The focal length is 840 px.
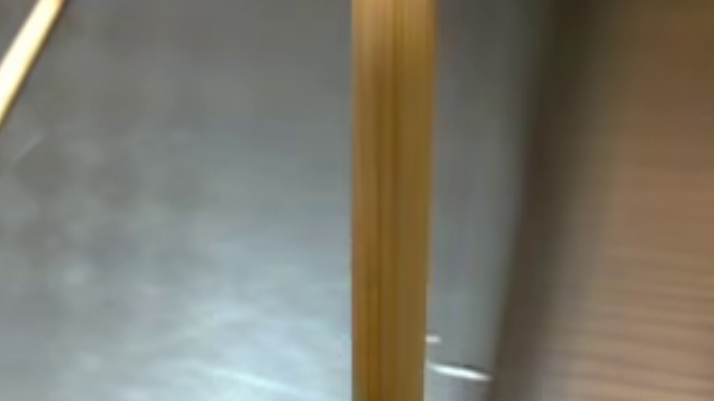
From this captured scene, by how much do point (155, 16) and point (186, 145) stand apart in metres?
0.031

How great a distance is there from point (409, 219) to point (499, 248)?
12.3 cm

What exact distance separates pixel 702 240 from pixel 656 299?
0.059 feet

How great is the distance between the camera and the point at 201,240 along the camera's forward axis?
0.210 metres

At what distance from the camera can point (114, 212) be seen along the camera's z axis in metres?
0.211

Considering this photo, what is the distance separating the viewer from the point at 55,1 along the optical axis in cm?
20.5

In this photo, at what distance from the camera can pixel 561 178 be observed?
199mm

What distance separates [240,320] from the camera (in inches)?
8.36

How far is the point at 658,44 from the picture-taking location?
0.631 feet

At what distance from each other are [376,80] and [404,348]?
0.089 feet

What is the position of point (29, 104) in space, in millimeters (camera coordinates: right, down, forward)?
(-81, -24, 209)

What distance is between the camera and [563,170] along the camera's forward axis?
7.82 inches

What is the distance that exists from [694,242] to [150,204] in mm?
134

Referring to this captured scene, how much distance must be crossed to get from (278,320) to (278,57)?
65 millimetres

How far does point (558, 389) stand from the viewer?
0.681 ft

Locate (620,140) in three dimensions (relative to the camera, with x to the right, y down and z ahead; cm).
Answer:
(6.2, -1.4, 19.6)

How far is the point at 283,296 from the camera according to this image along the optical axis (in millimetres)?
210

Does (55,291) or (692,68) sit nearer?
(692,68)

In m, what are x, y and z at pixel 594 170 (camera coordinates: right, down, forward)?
(0.057, -0.007, 0.198)

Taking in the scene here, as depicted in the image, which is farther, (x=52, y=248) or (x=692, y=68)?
(x=52, y=248)

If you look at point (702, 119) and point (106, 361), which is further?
point (106, 361)
